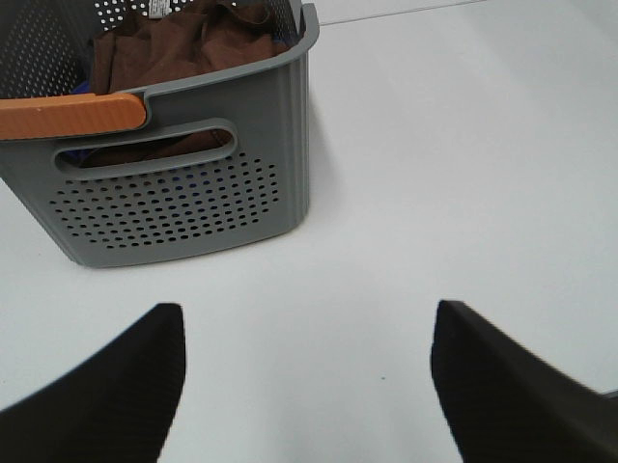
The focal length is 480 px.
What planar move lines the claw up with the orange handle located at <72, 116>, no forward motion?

left by 5.4 inches / up by 0.9 inches

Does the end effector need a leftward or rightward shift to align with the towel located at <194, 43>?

left

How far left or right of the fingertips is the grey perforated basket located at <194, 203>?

left by 3.4 inches

